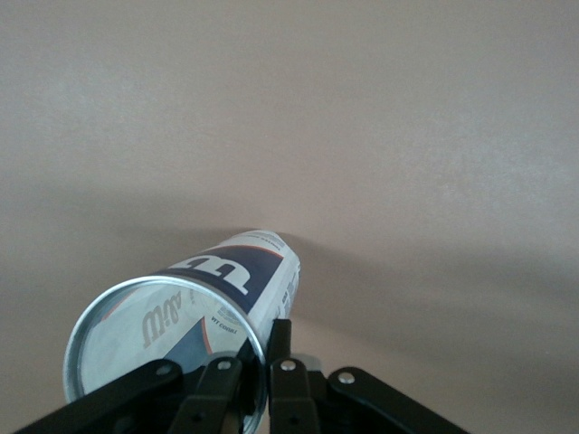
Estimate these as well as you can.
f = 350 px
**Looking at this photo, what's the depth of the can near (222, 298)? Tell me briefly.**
The camera is separated from the can near (222, 298) by 5.0 inches.

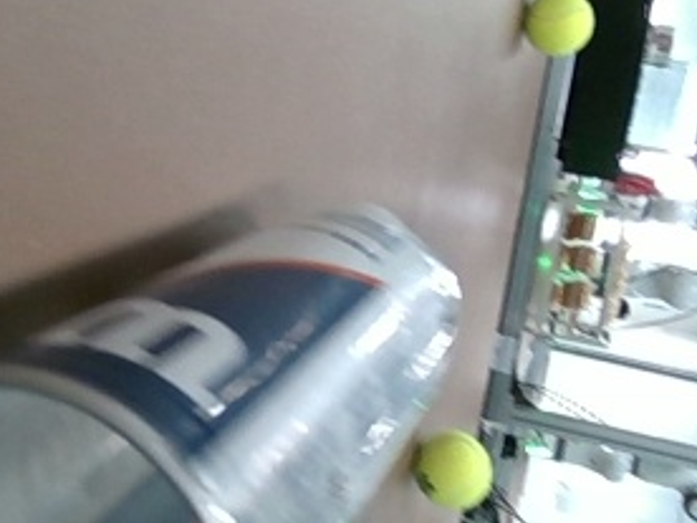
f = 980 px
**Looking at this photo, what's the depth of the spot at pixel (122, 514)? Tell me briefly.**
The camera is separated from the spot at pixel (122, 514) by 6.5 inches.

